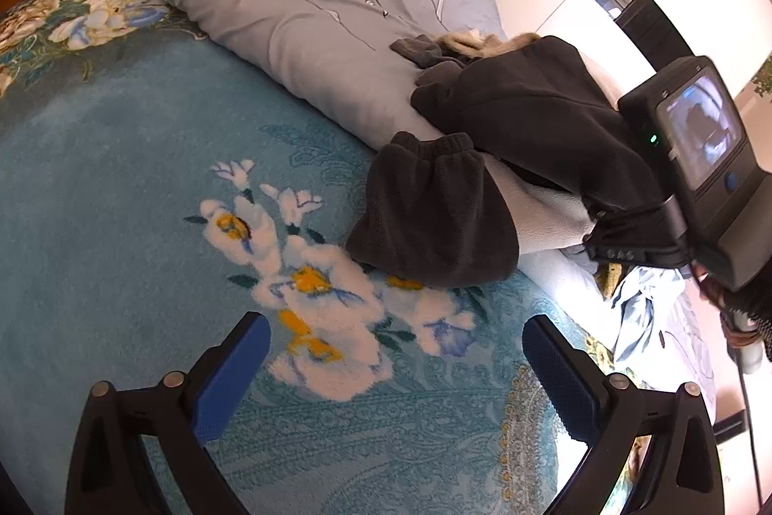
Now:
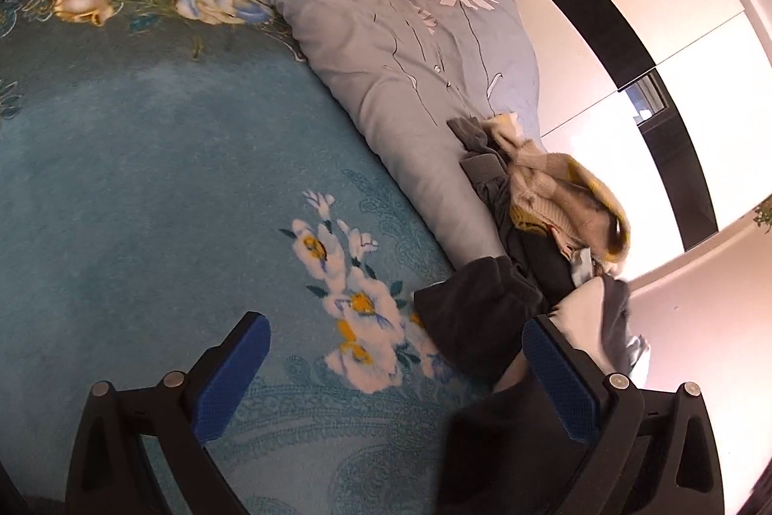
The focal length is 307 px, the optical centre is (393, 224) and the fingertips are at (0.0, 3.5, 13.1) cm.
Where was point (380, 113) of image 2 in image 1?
[291, 52]
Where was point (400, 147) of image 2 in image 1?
[324, 79]
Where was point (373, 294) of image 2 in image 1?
[325, 264]
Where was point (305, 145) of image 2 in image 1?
[210, 115]
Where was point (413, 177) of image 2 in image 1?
[350, 107]
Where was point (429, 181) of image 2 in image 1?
[370, 105]
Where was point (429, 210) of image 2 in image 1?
[383, 139]
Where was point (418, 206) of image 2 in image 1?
[369, 139]
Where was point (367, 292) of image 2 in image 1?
[315, 263]
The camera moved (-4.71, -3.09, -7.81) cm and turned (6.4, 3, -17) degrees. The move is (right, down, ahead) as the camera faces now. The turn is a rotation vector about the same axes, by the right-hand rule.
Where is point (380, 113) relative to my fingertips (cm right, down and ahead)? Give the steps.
Match in image 1: (291, 52)
Lens distortion: too large to triangulate
Depth ≈ 34.3 cm
Right of the camera ≈ -1.6 cm
Down from the camera ≈ -13.0 cm
Offset = (right, down, depth) - fingertips = (-1.6, -13.0, 34.3) - (0.0, 3.5, 13.1) = (-1.6, -16.5, 21.2) cm
Between the fingers? no
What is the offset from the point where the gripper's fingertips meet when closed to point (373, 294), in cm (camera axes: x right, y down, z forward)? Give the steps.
Match in image 1: (325, 264)
Lens distortion: small
Without the rotation = (325, 264) rotated by (-6.4, -3, 17) degrees = (293, 275)
Disparity in x = 293 - 373 = -80 px
Pixels from centre = 293 - 393 = -100 px
Depth = (focal length * move right - pixels from centre * move ahead) / disparity = (307 * (-4.71) - (-100) * (-7.81)) / (-80) = (-1445.97 - 781) / (-80) = -2226.97 / (-80) = 27.8 cm
Right of the camera = (x - centre x) * depth / focal length = (373 - 393) * 27.8 / 307 = -1.8 cm
Down from the camera = (y - centre y) * depth / focal length = (294 - 224) * 27.8 / 307 = 6.3 cm
Offset = (right, down, depth) - fingertips = (-1.8, 6.3, 27.8) - (0.0, 3.5, 13.1) = (-1.8, 2.8, 14.7) cm
Between the fingers? no
